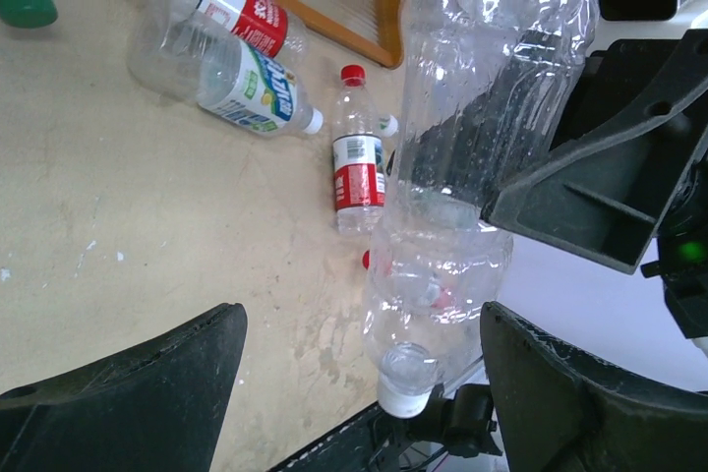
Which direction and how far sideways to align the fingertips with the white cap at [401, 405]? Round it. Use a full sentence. For the fingers to line up with the white cap at [401, 405], the hand should shift 2 cm right.
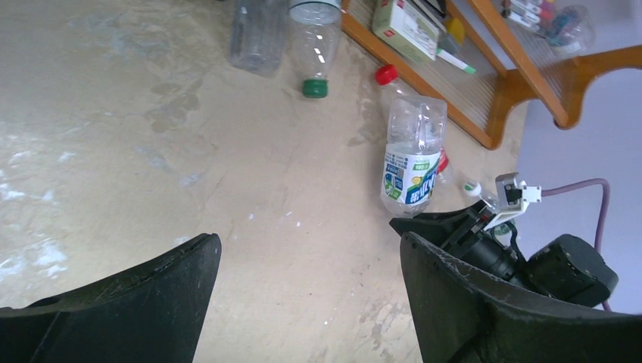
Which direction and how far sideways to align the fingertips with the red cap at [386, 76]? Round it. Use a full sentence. For the fingers to line up with the red cap at [386, 76], the hand should shift 10 cm right.
